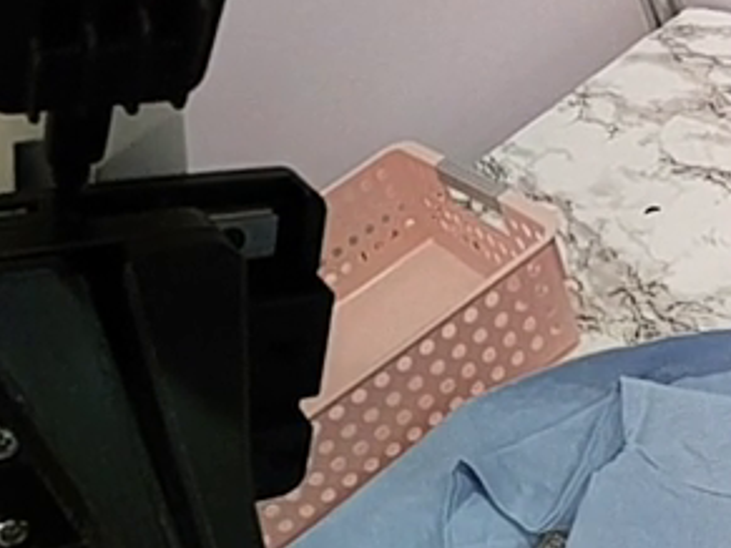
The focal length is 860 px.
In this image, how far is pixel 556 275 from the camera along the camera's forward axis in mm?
475

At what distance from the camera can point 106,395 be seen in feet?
0.369

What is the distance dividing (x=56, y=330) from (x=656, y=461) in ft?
1.023

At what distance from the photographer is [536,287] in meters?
0.471

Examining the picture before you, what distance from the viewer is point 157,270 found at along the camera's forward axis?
5.11 inches

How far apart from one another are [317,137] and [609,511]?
1.462ft

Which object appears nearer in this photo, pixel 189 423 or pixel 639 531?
pixel 189 423

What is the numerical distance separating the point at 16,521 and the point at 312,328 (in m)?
0.069

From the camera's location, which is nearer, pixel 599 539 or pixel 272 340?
pixel 272 340

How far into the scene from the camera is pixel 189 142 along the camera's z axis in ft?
2.168

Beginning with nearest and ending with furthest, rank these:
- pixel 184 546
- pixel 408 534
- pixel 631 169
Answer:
1. pixel 184 546
2. pixel 408 534
3. pixel 631 169

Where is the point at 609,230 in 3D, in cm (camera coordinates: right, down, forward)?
(16.8, -3.1, 57.8)

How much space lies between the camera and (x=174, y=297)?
0.420 feet

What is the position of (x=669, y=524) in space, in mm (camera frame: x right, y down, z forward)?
(129, 100, 332)

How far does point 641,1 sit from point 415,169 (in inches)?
14.94

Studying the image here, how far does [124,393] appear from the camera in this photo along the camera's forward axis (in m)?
0.115

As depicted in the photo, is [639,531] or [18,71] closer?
[18,71]

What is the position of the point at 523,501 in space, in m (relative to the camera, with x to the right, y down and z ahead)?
(0.078, 0.108, 0.402)

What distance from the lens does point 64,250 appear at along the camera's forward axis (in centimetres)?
13.0

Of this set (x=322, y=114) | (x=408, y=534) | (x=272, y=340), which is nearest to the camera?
(x=272, y=340)

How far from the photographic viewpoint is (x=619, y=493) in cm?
35.1

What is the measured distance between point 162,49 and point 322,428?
13.76 inches

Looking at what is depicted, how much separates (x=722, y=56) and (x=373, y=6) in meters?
0.302
